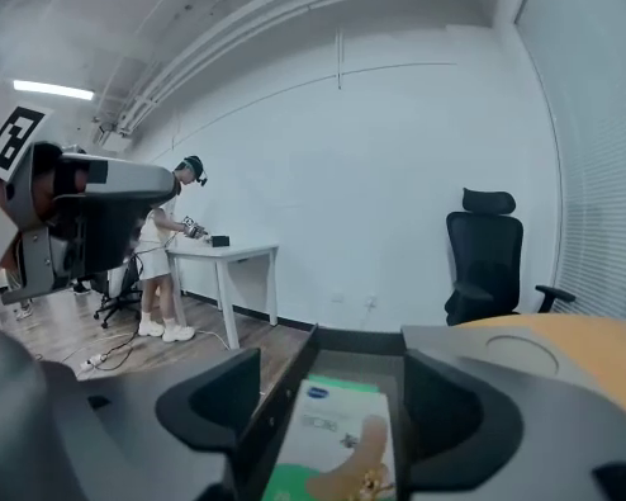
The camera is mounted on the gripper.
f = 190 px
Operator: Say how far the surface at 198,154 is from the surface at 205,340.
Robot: 199 cm.
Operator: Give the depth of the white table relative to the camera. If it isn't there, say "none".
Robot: 118 cm.
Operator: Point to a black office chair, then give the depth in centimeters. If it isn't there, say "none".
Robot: 487,253, 79 cm
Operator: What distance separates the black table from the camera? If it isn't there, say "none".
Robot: none
